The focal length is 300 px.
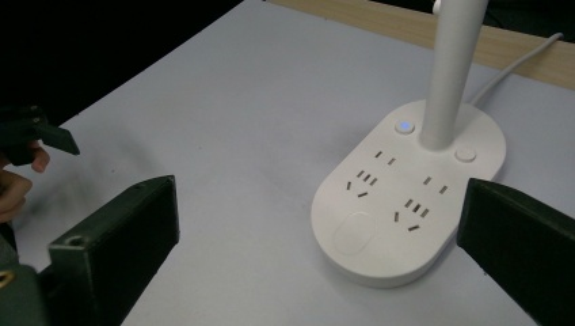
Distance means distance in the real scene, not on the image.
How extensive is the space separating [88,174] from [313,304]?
337mm

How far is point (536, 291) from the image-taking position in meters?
0.068

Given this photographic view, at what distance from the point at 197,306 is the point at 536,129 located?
327 mm

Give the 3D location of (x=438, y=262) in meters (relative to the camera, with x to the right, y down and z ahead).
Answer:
(0.111, 0.072, 0.214)

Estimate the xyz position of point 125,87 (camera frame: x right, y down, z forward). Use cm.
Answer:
(-26.9, -12.8, 49.0)

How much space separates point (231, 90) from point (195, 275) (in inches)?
9.70

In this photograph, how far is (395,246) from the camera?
0.655 ft

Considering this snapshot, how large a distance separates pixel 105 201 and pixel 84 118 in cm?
19.9

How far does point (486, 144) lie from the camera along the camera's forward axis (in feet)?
0.740

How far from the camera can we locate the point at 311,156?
0.987 ft

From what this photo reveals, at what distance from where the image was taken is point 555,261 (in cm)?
6.4

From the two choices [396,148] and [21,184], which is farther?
[21,184]

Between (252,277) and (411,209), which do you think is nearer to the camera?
(411,209)

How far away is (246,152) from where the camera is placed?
329 millimetres

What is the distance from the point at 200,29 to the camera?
620mm

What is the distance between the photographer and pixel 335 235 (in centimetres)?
21.5

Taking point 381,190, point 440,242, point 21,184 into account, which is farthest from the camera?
point 21,184

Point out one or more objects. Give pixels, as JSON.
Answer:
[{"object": "white cable", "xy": [514, 64]}]
